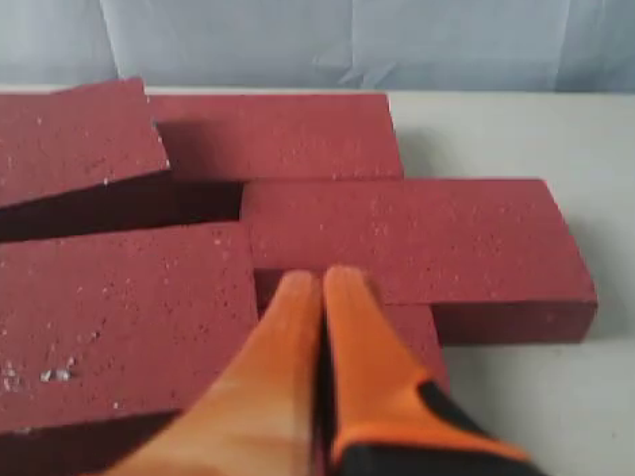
Say whether the brick @ (x=149, y=311) is less than 6 inches from the pincer tips. Return a boolean.

False

